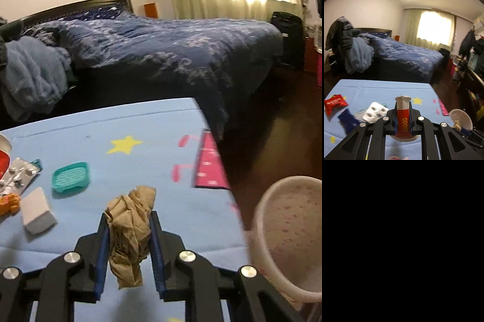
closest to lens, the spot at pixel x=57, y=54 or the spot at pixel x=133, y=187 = the spot at pixel x=133, y=187
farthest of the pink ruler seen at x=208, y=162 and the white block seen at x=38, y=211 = the pink ruler
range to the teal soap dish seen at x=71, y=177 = 0.240 meters
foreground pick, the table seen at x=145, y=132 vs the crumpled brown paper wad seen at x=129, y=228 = the crumpled brown paper wad
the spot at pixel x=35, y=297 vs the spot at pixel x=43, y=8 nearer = the spot at pixel x=35, y=297
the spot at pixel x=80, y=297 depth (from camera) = 0.059 meters
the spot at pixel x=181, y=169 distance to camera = 0.245 meters
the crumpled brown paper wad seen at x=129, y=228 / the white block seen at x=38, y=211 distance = 0.144 meters
